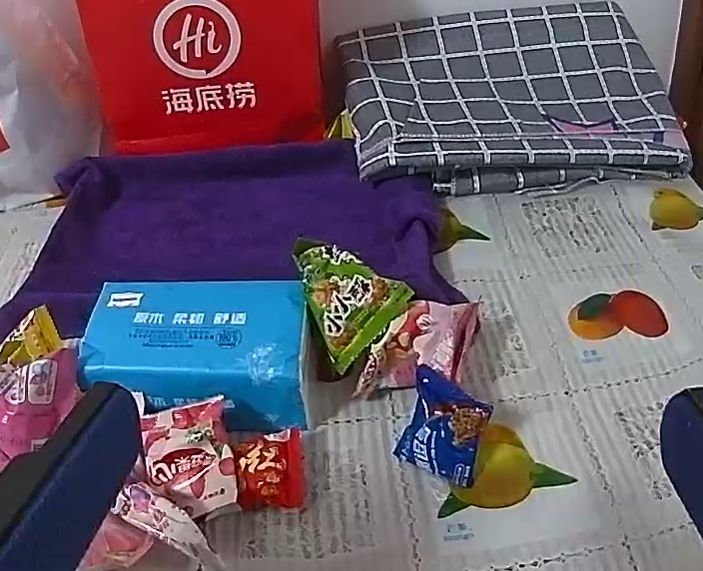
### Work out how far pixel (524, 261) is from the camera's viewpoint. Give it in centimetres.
50.2 cm.

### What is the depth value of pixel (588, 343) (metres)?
0.427 m.

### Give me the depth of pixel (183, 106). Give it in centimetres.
57.3 cm.

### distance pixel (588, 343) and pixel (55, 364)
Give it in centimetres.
36.7 cm.

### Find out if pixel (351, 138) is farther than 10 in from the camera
Yes.

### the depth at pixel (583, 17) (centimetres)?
61.9 cm.

